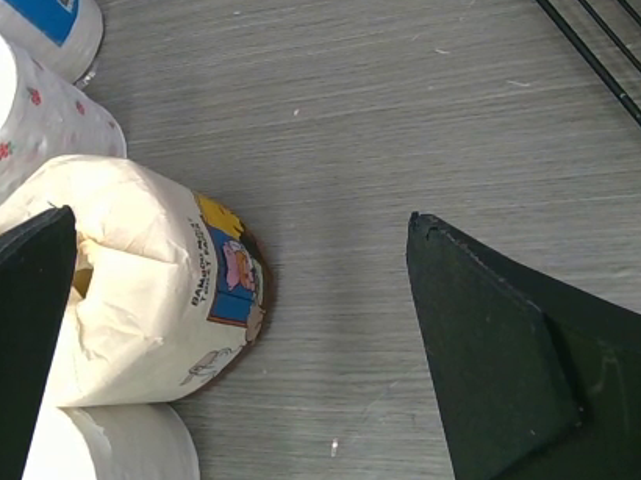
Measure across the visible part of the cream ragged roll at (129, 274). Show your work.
Actual span ≈ 13.6 cm
Opposite edges: (78, 157), (183, 396)
Span in the image = √((183 − 78)² + (396 − 157)²) = 261 px
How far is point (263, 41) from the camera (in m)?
0.41
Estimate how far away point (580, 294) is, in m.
0.09
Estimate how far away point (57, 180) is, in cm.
29.5
